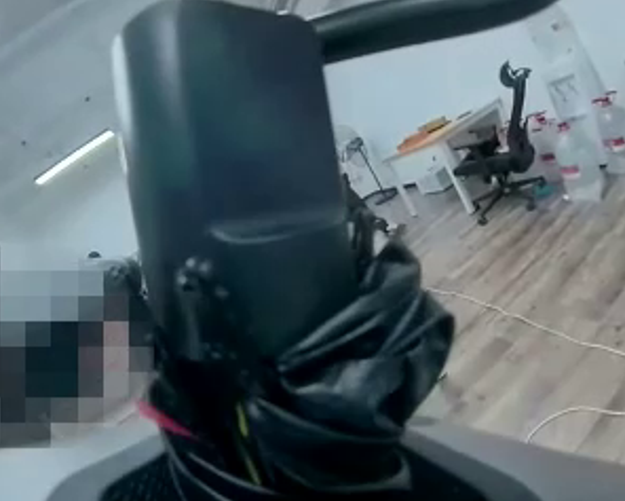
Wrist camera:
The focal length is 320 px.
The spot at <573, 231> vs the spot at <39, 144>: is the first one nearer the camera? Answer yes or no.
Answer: yes
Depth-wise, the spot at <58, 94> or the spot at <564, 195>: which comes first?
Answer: spot at <564, 195>
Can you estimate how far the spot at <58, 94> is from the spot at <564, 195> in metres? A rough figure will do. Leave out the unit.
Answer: 5.4
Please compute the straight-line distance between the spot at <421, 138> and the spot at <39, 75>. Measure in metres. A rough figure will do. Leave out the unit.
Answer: 4.3
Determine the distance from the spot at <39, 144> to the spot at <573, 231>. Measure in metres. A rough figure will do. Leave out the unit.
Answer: 5.9
